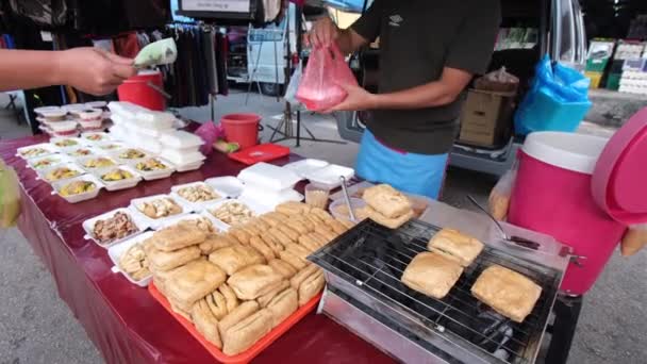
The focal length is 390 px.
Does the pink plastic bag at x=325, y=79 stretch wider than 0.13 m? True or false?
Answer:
true
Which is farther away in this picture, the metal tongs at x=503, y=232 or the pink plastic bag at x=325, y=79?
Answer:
pink plastic bag
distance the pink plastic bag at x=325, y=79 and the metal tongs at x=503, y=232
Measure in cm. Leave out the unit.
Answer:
64.0
